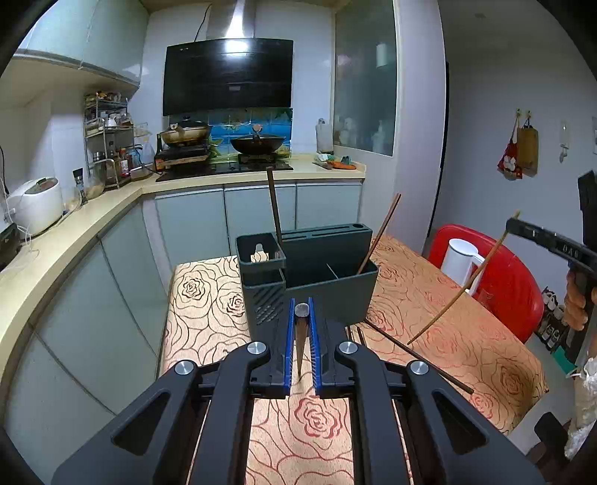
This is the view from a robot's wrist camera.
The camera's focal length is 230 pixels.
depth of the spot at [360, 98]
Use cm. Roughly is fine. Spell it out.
One hundred eleven centimetres.

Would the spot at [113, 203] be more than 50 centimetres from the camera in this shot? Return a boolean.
True

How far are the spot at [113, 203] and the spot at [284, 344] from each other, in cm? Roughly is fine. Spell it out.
One hundred centimetres.

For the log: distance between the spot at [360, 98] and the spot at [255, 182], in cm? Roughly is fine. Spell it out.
Eighty centimetres.

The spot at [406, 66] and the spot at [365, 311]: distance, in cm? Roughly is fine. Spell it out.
One hundred four centimetres.

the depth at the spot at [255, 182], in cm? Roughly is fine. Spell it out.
One hundred nine centimetres.

